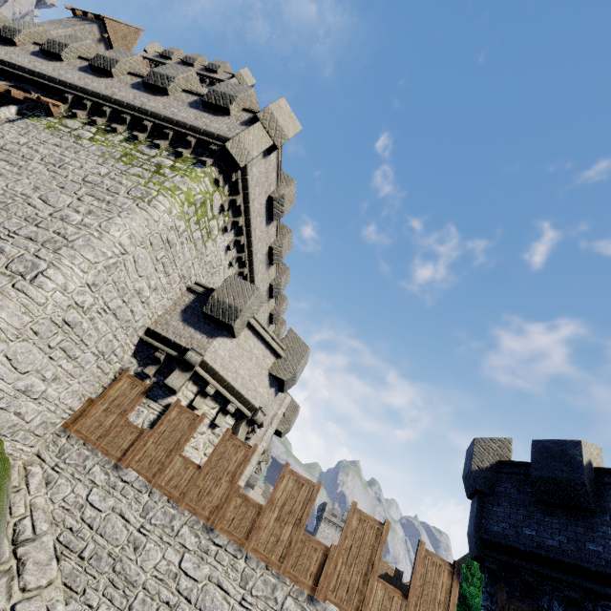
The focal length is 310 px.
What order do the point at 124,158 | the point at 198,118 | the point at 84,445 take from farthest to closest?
the point at 198,118 > the point at 124,158 > the point at 84,445

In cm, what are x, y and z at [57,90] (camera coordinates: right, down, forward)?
(-1004, -872, 1238)

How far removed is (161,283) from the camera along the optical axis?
10320 mm

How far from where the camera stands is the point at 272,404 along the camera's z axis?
1303cm

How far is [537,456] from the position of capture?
9539mm

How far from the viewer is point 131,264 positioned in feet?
28.9

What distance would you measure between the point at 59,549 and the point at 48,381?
399 cm

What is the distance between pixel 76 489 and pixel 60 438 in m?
1.58

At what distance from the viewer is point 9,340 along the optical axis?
663 cm

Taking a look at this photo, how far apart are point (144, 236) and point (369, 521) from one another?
10.1m

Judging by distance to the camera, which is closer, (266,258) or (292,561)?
(292,561)

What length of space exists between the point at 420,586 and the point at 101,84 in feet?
66.5

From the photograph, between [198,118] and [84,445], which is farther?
[198,118]

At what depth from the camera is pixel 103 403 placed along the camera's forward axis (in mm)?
9398

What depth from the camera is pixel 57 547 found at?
24.0 ft

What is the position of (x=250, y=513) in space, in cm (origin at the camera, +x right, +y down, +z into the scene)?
(-144, 546, 804)

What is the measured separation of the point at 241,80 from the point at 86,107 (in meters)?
19.1

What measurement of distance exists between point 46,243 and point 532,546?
15383 millimetres

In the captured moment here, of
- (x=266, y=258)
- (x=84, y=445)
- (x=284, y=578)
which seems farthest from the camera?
(x=266, y=258)

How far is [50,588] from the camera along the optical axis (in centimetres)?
679

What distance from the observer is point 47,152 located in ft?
33.3

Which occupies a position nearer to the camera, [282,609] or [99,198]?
[282,609]

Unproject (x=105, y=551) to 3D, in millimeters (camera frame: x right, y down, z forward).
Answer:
(-4810, 5913, 7348)
